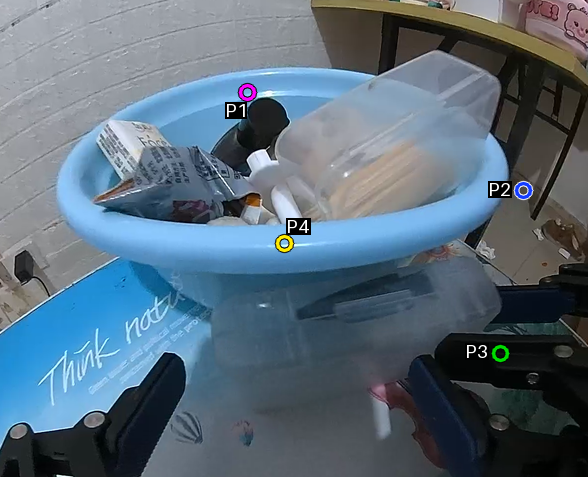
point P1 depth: 10 inches.
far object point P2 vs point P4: Point P2.
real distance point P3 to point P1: 11 inches.
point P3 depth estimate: 3 inches.
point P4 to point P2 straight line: 68 inches.
